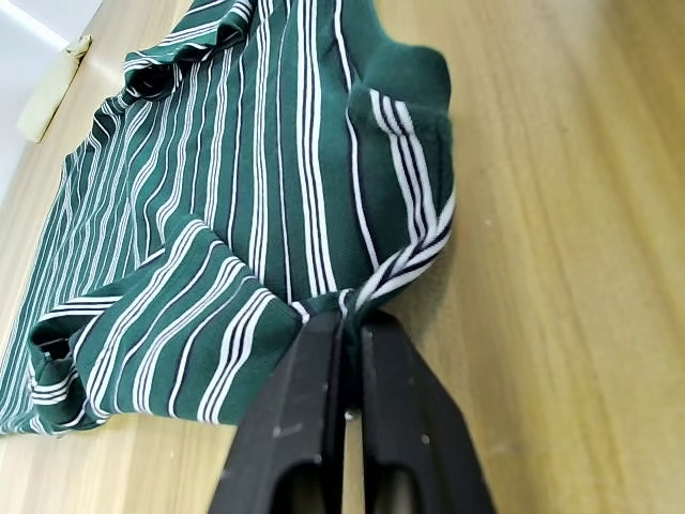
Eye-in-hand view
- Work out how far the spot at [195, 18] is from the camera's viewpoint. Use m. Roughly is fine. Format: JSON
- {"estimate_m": 0.28}
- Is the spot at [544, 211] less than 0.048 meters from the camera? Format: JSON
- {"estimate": false}
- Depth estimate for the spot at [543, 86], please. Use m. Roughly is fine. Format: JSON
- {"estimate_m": 0.11}
